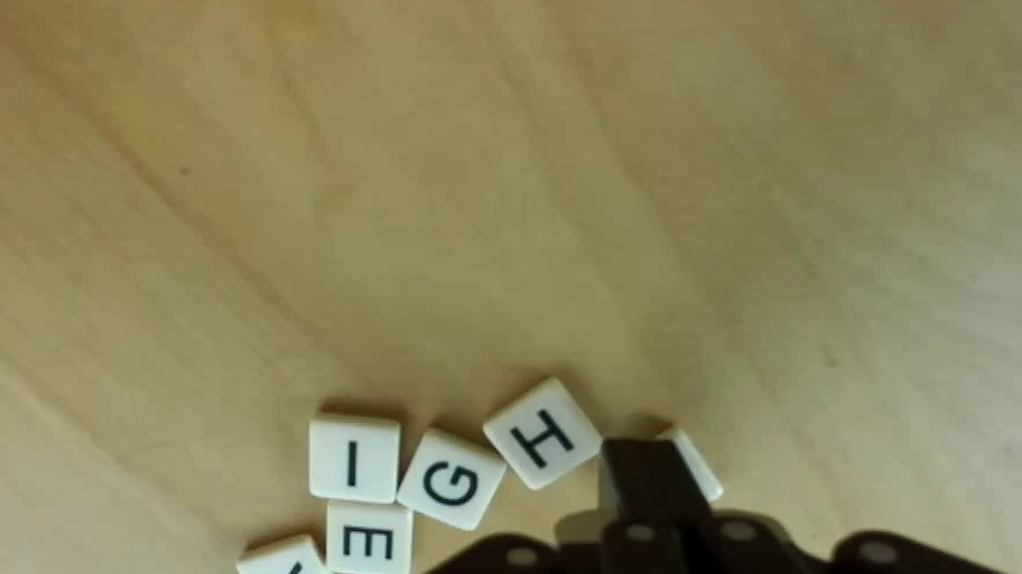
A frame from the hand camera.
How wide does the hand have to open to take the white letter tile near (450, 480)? ~0.019 m.
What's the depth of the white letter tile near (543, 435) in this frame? ~0.176 m.
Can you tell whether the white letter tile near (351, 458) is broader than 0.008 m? Yep.
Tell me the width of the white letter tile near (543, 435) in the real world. ~0.019 m.
